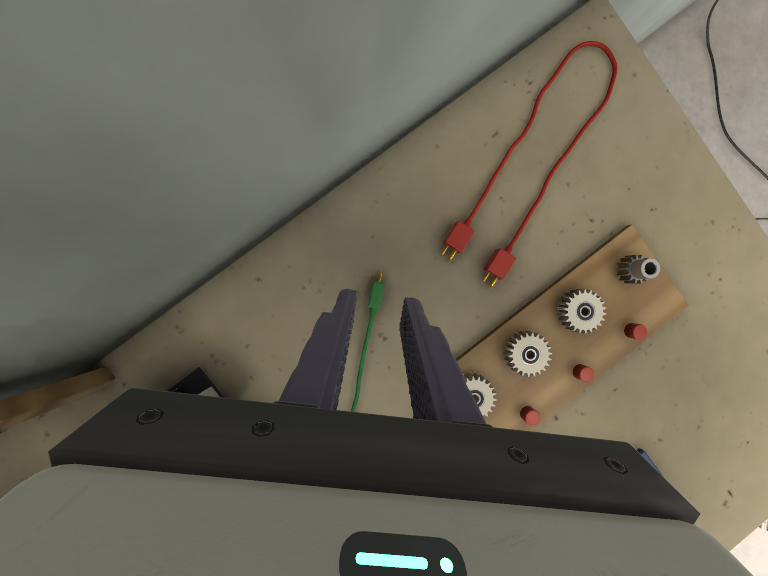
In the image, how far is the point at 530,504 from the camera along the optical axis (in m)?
0.06

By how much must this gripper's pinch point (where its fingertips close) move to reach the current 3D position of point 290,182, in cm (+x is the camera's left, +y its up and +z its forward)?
(7.7, 10.6, 5.1)

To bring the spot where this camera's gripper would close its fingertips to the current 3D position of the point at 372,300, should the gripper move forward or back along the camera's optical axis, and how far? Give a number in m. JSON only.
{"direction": "forward", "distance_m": 0.105}

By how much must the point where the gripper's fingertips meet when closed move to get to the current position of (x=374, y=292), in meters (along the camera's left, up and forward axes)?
(0.006, 0.010, 0.105)

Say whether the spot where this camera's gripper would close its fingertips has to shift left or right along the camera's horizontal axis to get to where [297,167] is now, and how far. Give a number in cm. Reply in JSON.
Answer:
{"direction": "left", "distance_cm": 6.7}

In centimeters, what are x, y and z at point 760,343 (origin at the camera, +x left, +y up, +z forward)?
(-44.6, -6.6, 35.5)

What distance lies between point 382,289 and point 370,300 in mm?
17

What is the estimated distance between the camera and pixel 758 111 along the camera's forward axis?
3.973 feet

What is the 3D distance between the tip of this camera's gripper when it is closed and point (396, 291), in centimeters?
12.2

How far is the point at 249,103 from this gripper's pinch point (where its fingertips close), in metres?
0.14

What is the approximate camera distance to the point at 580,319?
1.042 ft

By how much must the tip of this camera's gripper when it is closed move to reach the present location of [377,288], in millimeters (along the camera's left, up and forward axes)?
(3, 14, 105)

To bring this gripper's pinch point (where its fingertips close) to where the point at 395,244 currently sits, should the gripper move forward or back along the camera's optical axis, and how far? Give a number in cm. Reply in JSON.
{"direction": "forward", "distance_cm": 11.9}

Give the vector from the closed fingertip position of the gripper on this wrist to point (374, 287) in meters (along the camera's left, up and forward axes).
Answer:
(0.006, 0.015, 0.105)

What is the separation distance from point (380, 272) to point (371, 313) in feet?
0.15

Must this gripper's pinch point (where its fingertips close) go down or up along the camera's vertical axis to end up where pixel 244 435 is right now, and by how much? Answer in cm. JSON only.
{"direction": "down", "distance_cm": 1.6}

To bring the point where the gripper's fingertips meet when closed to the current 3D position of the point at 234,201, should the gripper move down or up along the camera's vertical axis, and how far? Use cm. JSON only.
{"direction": "up", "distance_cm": 8.0}

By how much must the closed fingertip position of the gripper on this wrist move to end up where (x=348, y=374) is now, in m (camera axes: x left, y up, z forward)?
(0.035, -0.079, 0.118)

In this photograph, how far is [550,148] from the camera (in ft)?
1.10
